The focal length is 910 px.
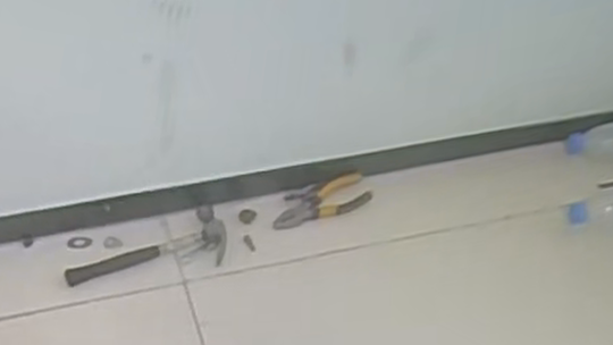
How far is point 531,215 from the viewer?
1.338 metres

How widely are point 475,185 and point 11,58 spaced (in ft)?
2.287

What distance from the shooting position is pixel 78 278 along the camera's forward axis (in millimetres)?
1190

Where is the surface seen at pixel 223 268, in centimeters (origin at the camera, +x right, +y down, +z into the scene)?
(-11.4, 13.1, 123.4)

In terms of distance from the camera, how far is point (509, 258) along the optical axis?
134.8 centimetres

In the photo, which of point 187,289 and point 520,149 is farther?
point 520,149

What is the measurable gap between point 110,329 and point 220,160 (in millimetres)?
284

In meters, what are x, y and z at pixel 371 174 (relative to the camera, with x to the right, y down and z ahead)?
(0.097, 0.003, 1.357)

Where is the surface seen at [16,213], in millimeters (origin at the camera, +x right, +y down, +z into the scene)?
(-403, 58, 1243)

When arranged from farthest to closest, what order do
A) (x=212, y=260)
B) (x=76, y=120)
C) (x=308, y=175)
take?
(x=308, y=175) > (x=212, y=260) > (x=76, y=120)

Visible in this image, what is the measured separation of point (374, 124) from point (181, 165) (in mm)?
300

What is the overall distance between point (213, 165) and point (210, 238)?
105mm

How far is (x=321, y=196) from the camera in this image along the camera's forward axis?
1.312 m

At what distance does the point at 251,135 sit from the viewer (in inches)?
49.97

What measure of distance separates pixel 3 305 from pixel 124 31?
0.385 meters

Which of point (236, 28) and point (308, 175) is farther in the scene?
point (308, 175)

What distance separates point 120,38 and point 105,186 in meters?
0.256

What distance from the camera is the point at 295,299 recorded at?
3.941 feet

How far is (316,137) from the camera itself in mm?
1315

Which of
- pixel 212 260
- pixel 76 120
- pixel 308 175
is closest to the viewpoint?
pixel 76 120

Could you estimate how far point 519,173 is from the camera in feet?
4.542

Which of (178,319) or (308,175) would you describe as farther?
(308,175)

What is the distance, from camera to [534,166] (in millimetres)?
1393
